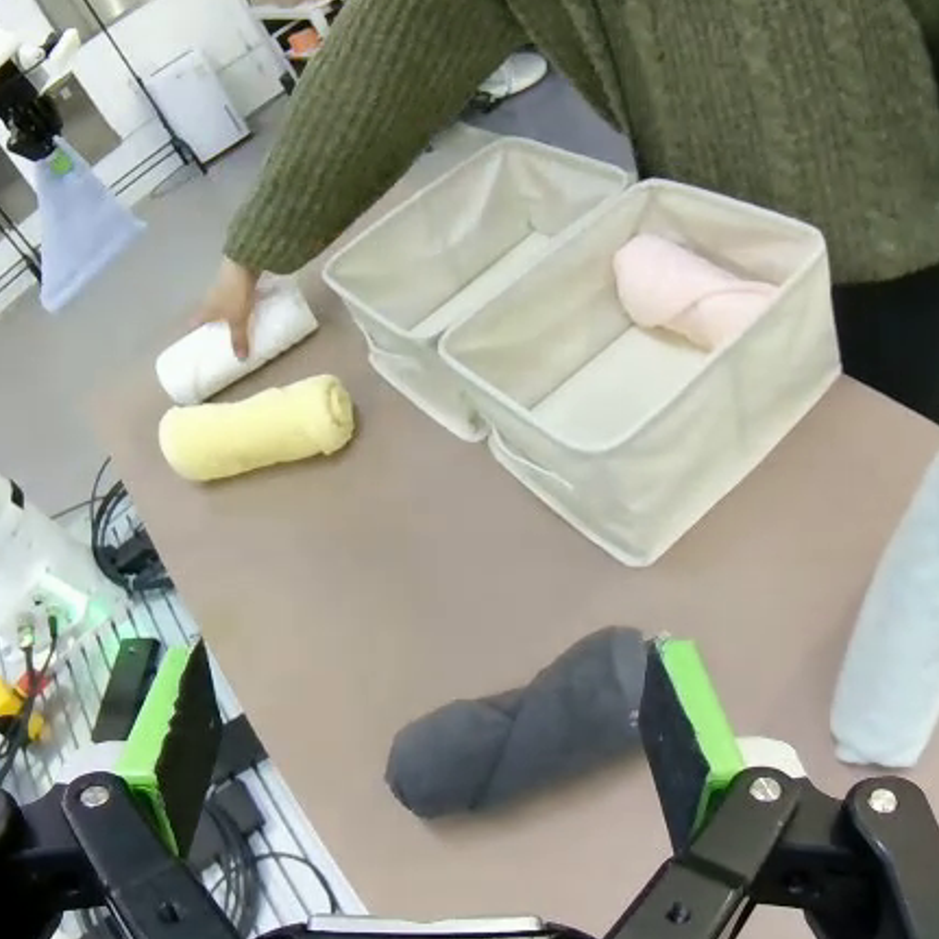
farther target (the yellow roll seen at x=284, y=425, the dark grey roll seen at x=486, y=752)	yellow roll
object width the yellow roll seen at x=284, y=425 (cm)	7
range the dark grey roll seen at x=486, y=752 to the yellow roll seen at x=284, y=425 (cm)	43
